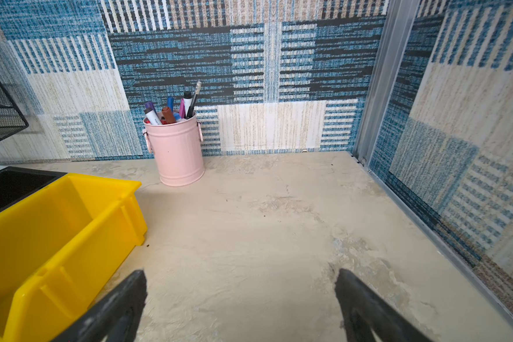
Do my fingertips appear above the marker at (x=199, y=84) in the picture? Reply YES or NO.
NO.
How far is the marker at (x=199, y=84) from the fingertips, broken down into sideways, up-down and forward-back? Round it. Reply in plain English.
About 7 centimeters to the left, 6 centimeters up and 29 centimeters forward.
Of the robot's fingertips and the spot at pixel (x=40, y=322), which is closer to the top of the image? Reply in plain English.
The robot's fingertips are closer to the top edge than the spot at pixel (x=40, y=322).
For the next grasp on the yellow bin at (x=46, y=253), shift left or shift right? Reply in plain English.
For the yellow bin, it's left.
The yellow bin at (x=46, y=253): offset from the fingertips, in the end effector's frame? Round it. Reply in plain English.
The hand-frame displacement from the fingertips to the yellow bin at (x=46, y=253) is 24 centimeters to the left, 11 centimeters down and 12 centimeters forward.
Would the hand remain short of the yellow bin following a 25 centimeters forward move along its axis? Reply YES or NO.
NO.
